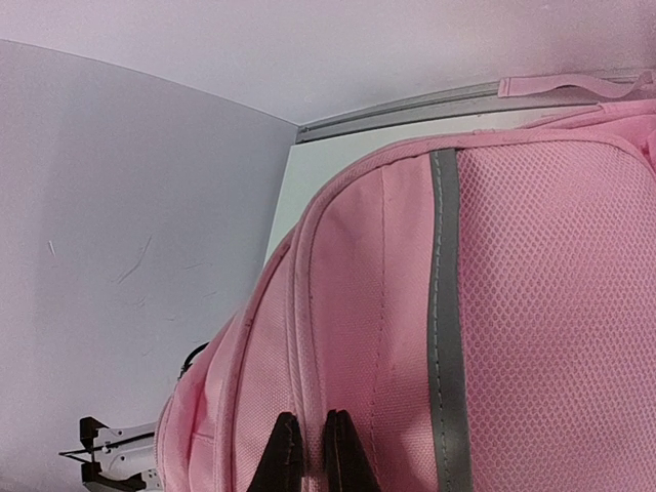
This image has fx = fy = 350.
Between the spot at pixel (573, 13) and the spot at pixel (86, 181), which is at greater depth? Answer in JSON.
Answer:
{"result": "spot at pixel (86, 181)"}
is the spot at pixel (249, 200) closer than 1.4 metres to the camera
Answer in JSON.
Answer:
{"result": true}
Guess how far the spot at pixel (443, 47) is from the lens. Give it in meters. Answer in JSON.
Answer:
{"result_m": 0.346}
